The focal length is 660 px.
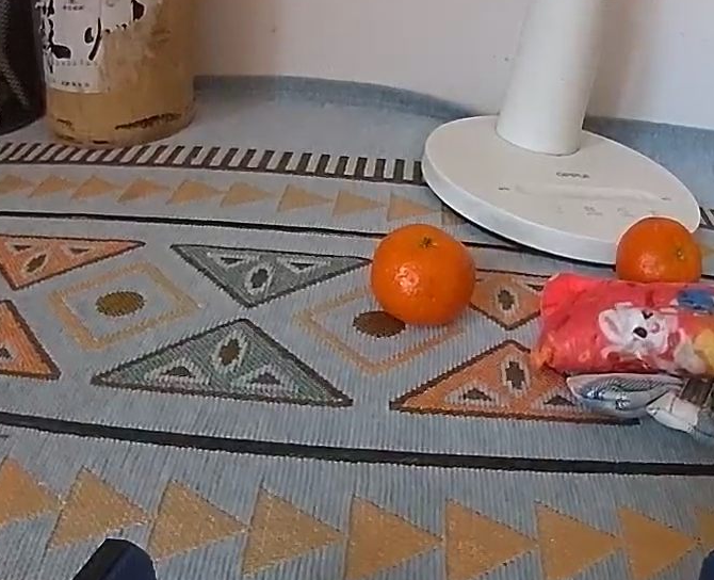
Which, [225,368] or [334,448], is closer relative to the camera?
[334,448]

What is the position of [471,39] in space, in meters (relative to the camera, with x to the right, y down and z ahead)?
(0.072, -0.166, 0.408)

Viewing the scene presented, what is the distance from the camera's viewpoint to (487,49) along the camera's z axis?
0.41 m

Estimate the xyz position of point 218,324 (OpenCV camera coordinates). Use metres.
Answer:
(-0.051, 0.012, 0.237)

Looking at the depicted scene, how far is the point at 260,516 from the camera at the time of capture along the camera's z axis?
6.70 inches

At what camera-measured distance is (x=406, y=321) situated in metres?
0.24

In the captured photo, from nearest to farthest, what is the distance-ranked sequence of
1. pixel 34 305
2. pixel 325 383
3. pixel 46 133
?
pixel 325 383 < pixel 34 305 < pixel 46 133

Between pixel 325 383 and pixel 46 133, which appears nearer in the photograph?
pixel 325 383

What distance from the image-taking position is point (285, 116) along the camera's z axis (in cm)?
41.1

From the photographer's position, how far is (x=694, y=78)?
0.41 m

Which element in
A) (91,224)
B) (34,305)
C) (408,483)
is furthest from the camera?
(91,224)

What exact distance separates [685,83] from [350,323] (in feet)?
1.08

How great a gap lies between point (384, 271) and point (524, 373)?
6.2 cm

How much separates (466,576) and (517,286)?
0.15 metres

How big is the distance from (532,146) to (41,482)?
30.4 cm

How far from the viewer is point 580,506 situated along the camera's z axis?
179mm

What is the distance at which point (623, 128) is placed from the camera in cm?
42.9

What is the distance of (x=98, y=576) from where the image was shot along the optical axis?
0.09m

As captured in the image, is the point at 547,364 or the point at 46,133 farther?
the point at 46,133

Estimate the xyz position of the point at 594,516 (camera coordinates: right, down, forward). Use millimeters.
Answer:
(69, 66, 176)

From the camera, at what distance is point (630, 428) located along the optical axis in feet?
0.69

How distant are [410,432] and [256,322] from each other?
7.4 centimetres

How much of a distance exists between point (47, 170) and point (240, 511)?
0.25 metres
